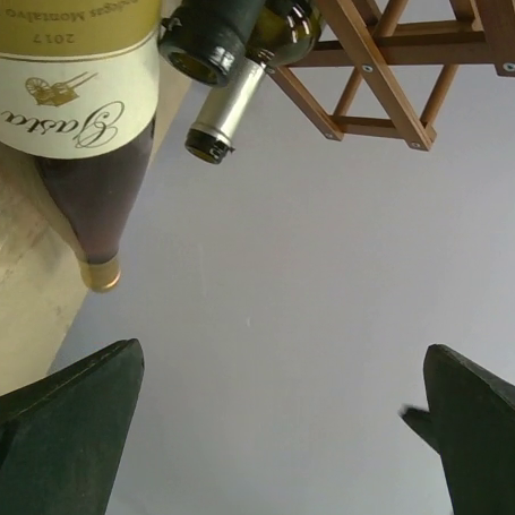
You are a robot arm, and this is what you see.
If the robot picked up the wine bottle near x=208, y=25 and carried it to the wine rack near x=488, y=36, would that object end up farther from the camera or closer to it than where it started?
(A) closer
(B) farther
B
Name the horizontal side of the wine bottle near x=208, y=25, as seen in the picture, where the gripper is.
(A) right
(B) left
A
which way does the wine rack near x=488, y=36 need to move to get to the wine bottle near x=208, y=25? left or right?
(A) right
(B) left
B
